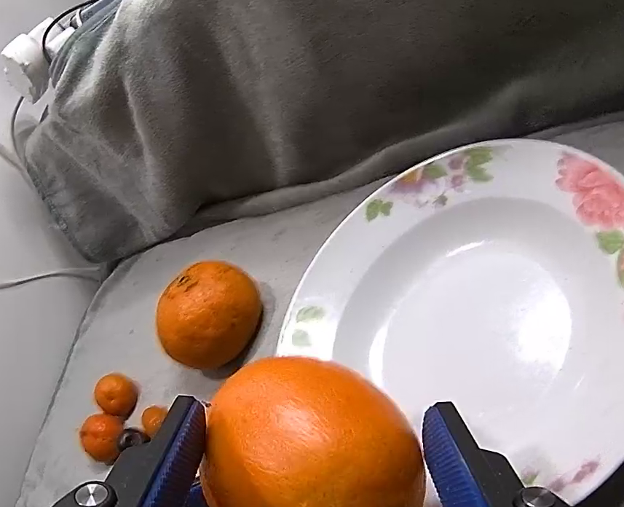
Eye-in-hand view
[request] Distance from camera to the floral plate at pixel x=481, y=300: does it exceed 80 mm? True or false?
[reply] True.
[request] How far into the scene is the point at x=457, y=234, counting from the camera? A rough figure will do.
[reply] ~214 mm.
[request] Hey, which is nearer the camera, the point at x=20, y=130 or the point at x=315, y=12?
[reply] The point at x=315, y=12.
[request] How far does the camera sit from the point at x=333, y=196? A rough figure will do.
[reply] ~324 mm.
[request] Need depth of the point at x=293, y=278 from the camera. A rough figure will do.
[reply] ~295 mm.
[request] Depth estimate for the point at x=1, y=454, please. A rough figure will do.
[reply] ~406 mm.
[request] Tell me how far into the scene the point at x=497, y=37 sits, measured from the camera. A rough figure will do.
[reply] ~201 mm.
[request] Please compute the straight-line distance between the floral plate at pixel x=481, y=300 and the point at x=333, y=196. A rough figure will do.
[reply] ~159 mm.
